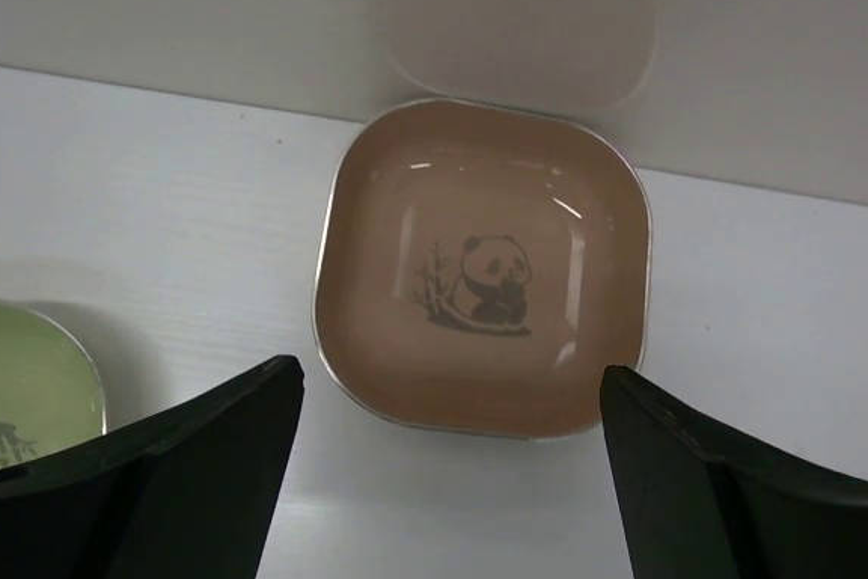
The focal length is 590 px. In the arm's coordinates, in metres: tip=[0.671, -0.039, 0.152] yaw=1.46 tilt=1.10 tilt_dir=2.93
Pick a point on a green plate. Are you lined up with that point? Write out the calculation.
Green plate: at (47, 404)
Spot straight below the gripper: (410, 400)
Error right in the picture ≈ -0.146 m
Error up in the picture ≈ -0.004 m
Picture right, in the arm's axes = (cos(yaw), sin(yaw)) = (cos(1.46), sin(1.46)) = (0.111, 0.994)
Picture up, in the arm's axes = (-sin(yaw), cos(yaw)) = (-0.994, 0.111)
Move = error right × picture right + error up × picture up = -0.146 × (0.111, 0.994) + (-0.004) × (-0.994, 0.111) = (-0.012, -0.146) m
New position = tip + move = (0.671, -0.039) + (-0.012, -0.146) = (0.659, -0.185) m
Length of the move = √((-0.012)² + (-0.146)²) = 0.146 m
Lined up (within 0.02 m)? 0.146 ≥ 0.02, so no
